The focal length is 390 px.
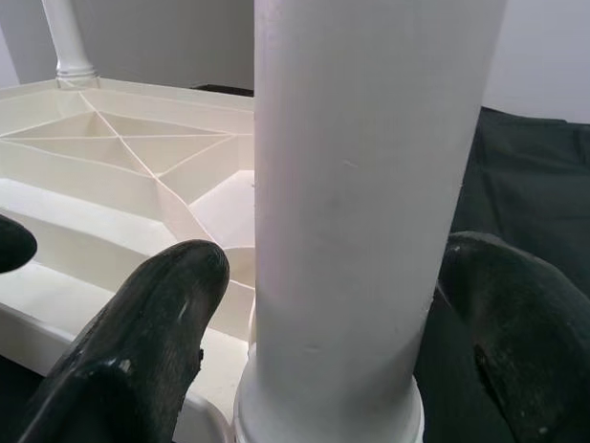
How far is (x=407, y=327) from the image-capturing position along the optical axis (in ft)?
0.237

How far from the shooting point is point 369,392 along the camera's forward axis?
0.250 ft

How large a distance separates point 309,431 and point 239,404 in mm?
24

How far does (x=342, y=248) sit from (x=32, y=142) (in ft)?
0.991

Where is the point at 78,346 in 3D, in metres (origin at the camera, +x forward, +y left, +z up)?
(0.058, 0.032, -0.019)

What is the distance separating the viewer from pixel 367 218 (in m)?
0.061

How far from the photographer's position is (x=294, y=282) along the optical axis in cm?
7.0

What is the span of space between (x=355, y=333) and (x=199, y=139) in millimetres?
251

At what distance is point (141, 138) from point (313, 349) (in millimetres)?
257

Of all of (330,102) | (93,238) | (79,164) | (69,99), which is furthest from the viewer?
(69,99)

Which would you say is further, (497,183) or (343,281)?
(497,183)

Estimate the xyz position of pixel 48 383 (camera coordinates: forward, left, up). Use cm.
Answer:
(5.5, 3.4, -2.3)

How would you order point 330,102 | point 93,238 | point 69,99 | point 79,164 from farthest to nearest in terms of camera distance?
point 69,99 > point 79,164 > point 93,238 > point 330,102

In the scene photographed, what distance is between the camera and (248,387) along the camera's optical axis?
9.7cm

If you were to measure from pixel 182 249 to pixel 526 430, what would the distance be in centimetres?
7.1

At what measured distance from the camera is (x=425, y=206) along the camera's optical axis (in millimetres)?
61

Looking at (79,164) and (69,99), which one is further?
(69,99)

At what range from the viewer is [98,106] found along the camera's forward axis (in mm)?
392

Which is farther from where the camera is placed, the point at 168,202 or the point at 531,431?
the point at 168,202

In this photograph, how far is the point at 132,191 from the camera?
23.0 cm

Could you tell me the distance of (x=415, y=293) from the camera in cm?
6.9

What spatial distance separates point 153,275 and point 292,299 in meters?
0.026

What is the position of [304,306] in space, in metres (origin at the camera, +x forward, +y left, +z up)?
(0.071, -0.002, -0.016)
